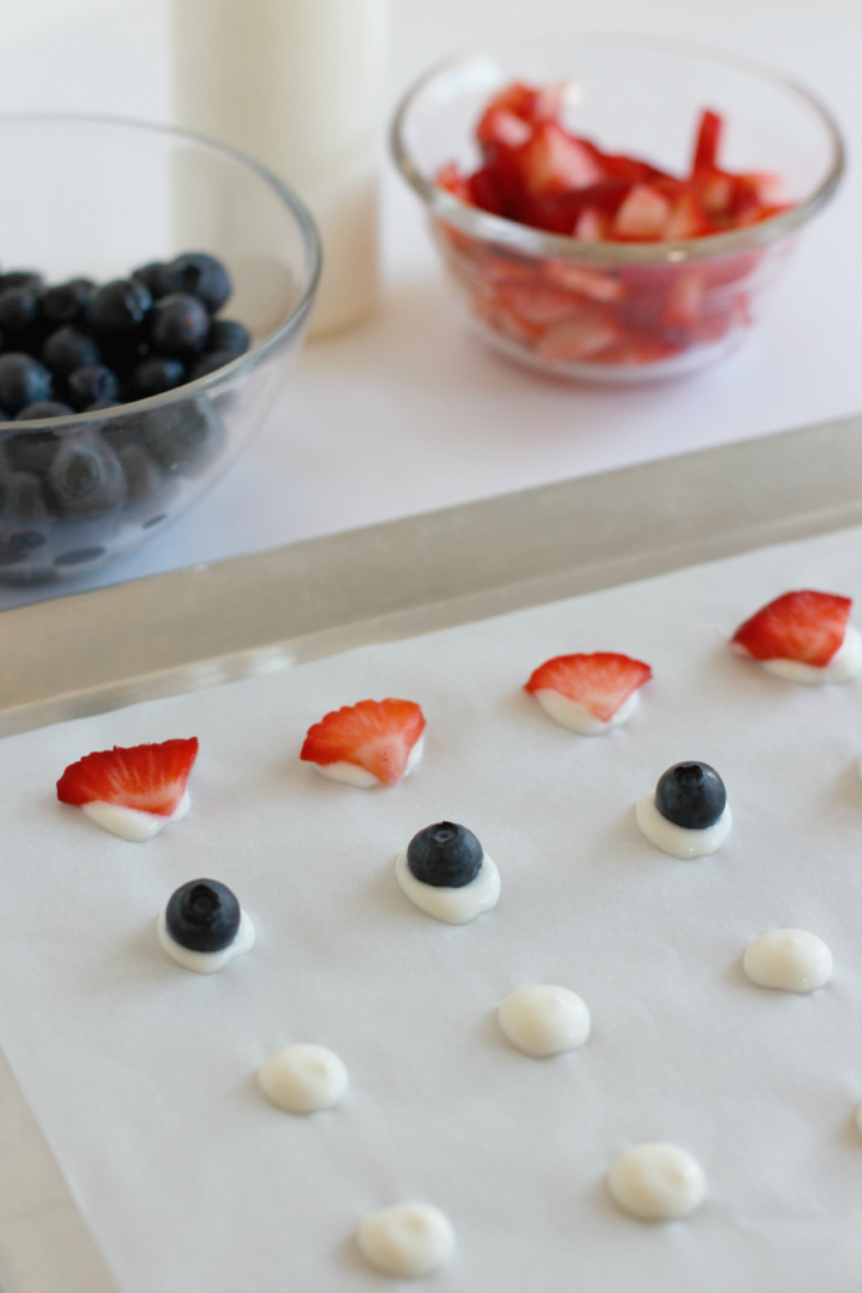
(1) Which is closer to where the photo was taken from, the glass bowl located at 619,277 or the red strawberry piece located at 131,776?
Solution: Between the red strawberry piece located at 131,776 and the glass bowl located at 619,277, the nearer to the camera turns out to be the red strawberry piece.
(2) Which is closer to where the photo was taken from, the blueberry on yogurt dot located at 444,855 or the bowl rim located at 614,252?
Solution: Between the bowl rim located at 614,252 and the blueberry on yogurt dot located at 444,855, the nearer to the camera turns out to be the blueberry on yogurt dot.
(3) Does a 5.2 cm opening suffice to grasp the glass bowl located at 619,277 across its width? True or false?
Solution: false
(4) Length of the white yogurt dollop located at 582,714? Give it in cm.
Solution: Measured along its longest side, the white yogurt dollop located at 582,714 is about 1.8 cm.
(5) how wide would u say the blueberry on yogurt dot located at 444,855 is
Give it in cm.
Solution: The estimated width of the blueberry on yogurt dot located at 444,855 is 1.4 cm.
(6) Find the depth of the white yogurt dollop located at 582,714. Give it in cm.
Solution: In this image, the depth of the white yogurt dollop located at 582,714 is roughly 42.4 cm.
